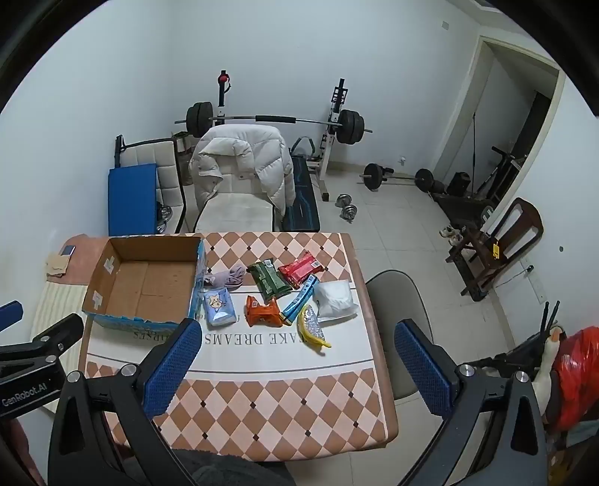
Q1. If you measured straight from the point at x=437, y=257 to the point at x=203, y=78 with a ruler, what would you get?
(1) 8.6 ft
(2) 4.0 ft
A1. (1)

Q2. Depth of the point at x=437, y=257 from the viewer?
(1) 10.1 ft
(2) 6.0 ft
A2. (2)

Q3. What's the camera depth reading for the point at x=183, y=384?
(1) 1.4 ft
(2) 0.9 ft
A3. (1)

